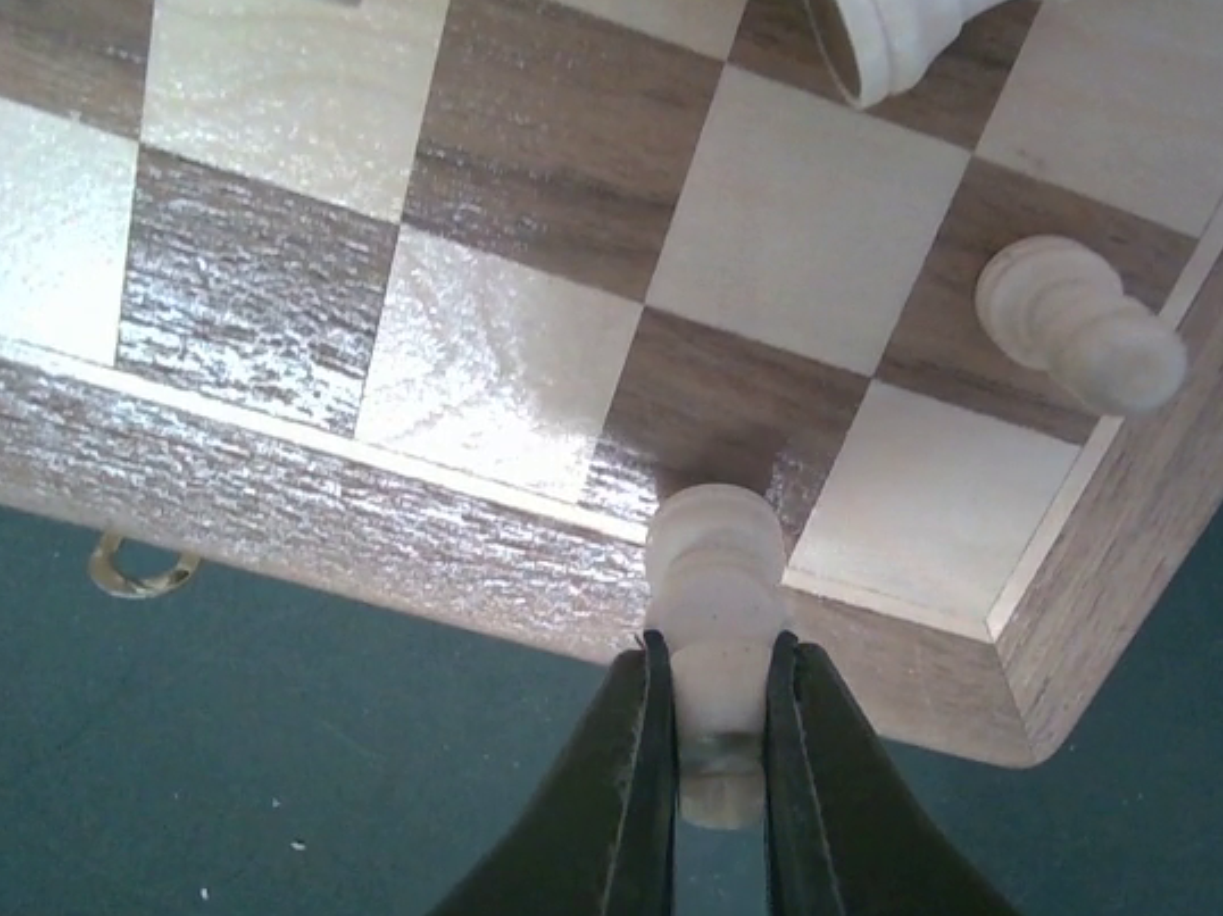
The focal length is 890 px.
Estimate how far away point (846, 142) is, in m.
0.103
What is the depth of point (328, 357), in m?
0.112
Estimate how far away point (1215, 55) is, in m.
0.099
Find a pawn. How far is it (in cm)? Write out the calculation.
Position in the image: (1051, 301)
Edge pixels: (1041, 369), (1121, 289)
Apparent size = √((1121 - 1041)² + (369 - 289)²) = 113 px
Real size ≈ 1.2 cm
Depth = focal length · real size / apparent size = 890 · 1.2 / 113 = 9.5 cm
